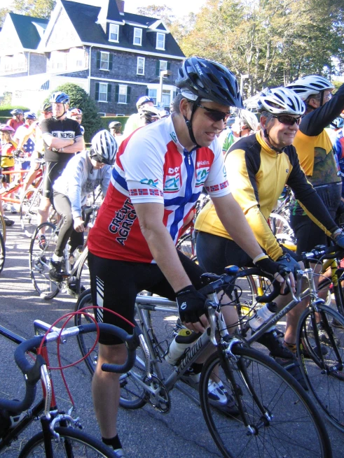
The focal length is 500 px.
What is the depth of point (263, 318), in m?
3.148
